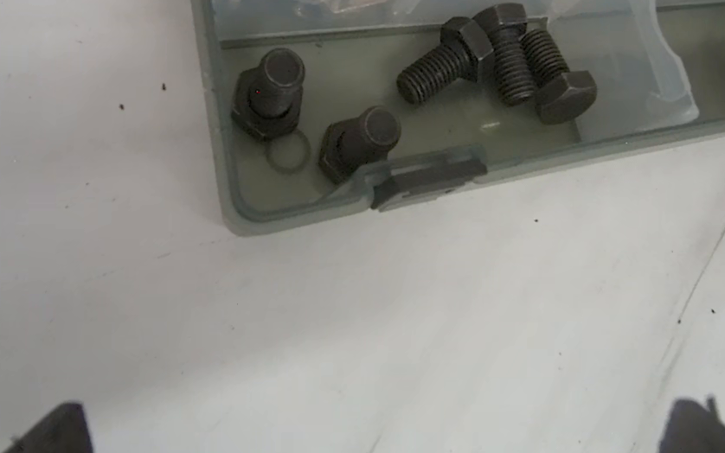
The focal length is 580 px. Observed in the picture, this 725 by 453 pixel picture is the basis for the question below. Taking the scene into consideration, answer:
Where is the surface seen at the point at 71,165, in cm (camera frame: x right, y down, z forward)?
(-8.8, -1.8, 17.9)

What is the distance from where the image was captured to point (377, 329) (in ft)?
0.66

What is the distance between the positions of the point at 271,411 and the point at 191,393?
24mm

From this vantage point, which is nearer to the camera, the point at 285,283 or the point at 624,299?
the point at 285,283

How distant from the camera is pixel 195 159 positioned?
0.624ft

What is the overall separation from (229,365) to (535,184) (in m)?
0.13

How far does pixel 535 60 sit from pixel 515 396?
115 mm

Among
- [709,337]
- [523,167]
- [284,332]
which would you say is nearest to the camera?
[523,167]

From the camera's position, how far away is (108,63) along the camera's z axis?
185mm

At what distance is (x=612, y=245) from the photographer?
235 mm

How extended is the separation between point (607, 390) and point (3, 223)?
8.14 inches

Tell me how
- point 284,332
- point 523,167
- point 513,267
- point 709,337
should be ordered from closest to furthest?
point 523,167 → point 284,332 → point 513,267 → point 709,337

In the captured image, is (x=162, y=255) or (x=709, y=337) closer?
(x=162, y=255)

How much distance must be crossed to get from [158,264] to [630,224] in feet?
0.59

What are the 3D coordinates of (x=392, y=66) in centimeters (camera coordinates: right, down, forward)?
(1.1, -5.7, 21.4)

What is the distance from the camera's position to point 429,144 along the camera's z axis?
8.46 inches

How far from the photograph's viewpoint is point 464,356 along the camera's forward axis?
0.687 ft

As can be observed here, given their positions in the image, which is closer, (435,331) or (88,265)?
(88,265)

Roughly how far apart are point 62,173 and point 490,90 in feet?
0.50

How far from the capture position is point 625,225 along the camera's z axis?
23.8 centimetres

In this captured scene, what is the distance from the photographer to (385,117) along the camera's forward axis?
17.9cm

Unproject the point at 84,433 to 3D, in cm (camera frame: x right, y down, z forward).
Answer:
(-4.4, 3.0, 10.2)

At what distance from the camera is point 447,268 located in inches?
8.35
